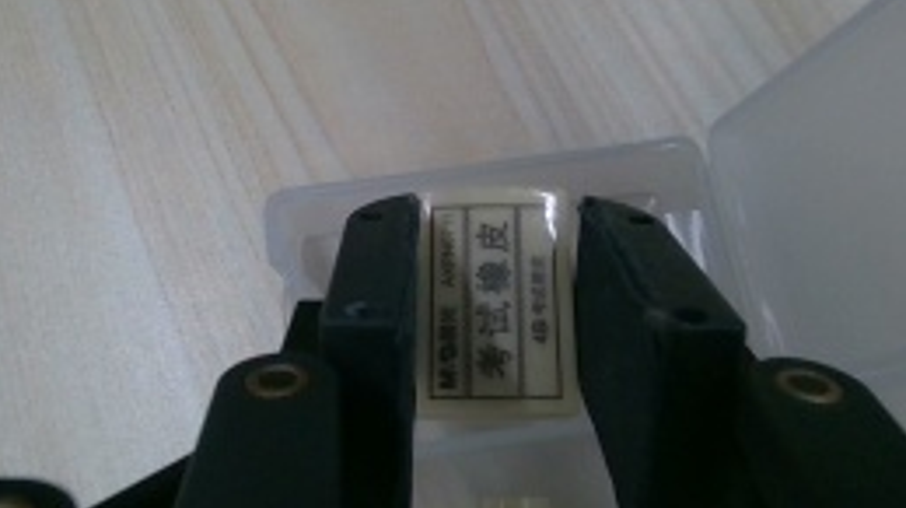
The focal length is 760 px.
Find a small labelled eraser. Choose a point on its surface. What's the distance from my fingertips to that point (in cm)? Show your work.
Where the fingertips would meet: pixel (482, 247), depth: about 11.2 cm
Small labelled eraser: pixel (498, 352), depth: about 9.2 cm
Forward = object depth - fingertip depth = 9.2 - 11.2 = -2.0 cm
Right of the fingertips: about 0.0 cm
Down from the fingertips: about 1.1 cm
Distance = sqrt(forward^2 + right^2 + down^2) = sqrt((-2.0)^2 + 0.0^2 + 1.1^2) = 2.3 cm
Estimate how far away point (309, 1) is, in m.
0.158
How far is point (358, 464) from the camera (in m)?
0.071
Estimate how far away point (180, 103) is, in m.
0.151
